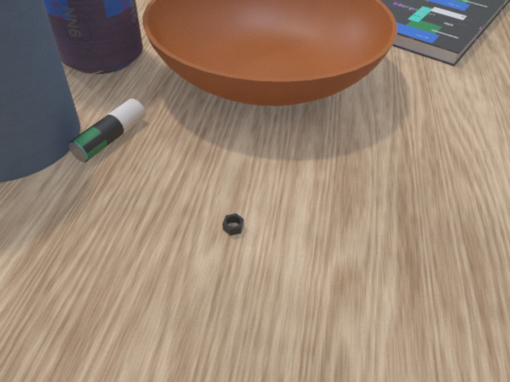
Are the camera and the battery at (107, 130) separated by more than 5 inches? Answer in JSON.
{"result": true}
Is the nut at (233, 220) more than 20 inches from where the picture was taken? Answer in JSON.
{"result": false}
Is the spot at (218, 9) nearer than 30 inches to the camera or not? Answer in JSON.
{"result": true}
If I'm looking through this camera, how far away is the bowl at (270, 45), in inches? Answer in JSON.
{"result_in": 14.0}
Tell me the distance from the viewpoint to the spot at (271, 24). Report lengths in inches. Answer in JSON.
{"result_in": 14.5}
Compute the norm of the vector from the battery at (107, 130) to the bowl at (270, 45). Report lengths in inches. Answer in JSON.
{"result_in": 6.1}
How far does the spot at (364, 196) lie from the point of view of this shot, in inches? Answer in JSON.
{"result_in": 9.7}
Check the photo: how much farther is the spot at (378, 31) than the spot at (60, 243), in inches? Answer in JSON.
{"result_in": 3.8}
